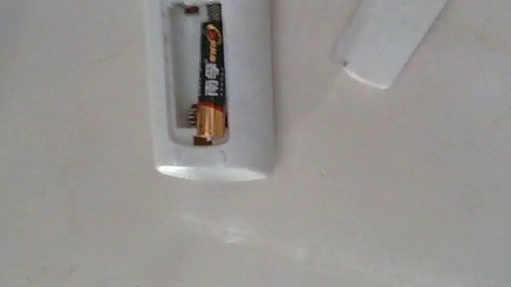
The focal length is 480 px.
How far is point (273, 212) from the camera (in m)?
0.201
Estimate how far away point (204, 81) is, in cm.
17.4
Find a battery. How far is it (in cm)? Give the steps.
Location: (211, 103)
Opposite edges: (210, 144), (216, 3)
Span in the image = √((216 − 210)² + (144 − 3)²) = 141 px
Actual span ≈ 5.1 cm
Depth = focal length × actual span / span in the image = 480 × 5.1 / 141 = 17.4 cm
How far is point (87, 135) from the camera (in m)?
0.224
